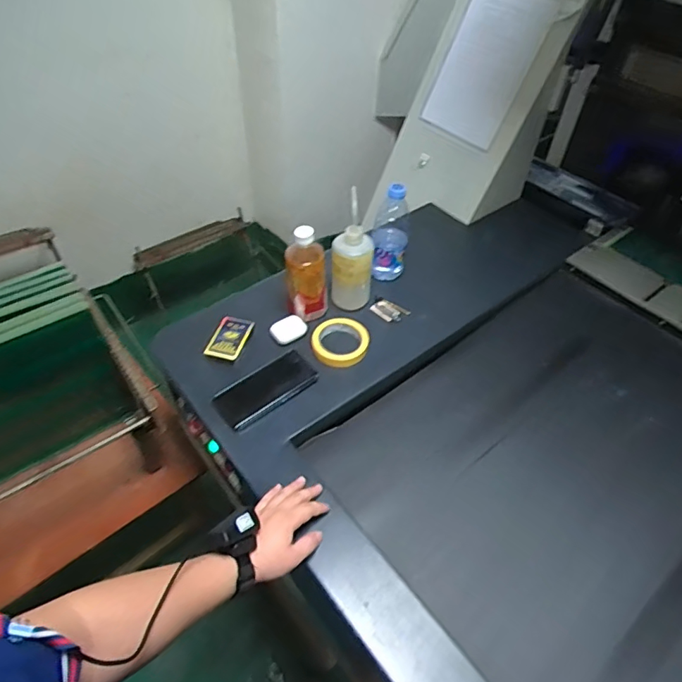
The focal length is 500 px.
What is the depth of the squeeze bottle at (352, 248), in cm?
89.9
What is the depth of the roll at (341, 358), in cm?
90.2
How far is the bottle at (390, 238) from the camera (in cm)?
97.0
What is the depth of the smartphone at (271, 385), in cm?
84.0
